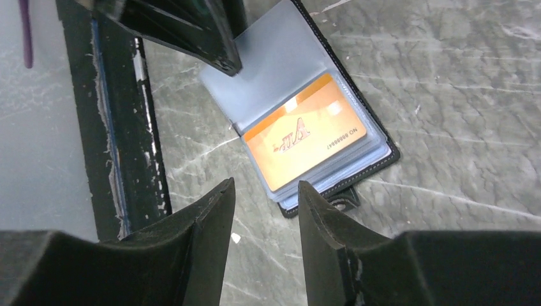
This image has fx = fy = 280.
> will need to grip the gold credit card, how wide is it
Answer in a sentence.
It measures about 5 centimeters.
> What is the maximum extent of the gold credit card? Answer in a sentence.
It's about 8 centimeters long.
> Could you tell me how far apart the card holder at pixel [291, 92] and the gold credit card at pixel [314, 125] really are? Tell me briefly.
3 centimeters
> Tell me how far into the scene the gold credit card sits, measured from the camera. Tell me briefly.
Approximately 20 centimeters.
> What's the camera depth reading for the card holder at pixel [291, 92]? Tell me briefly.
Around 22 centimeters.
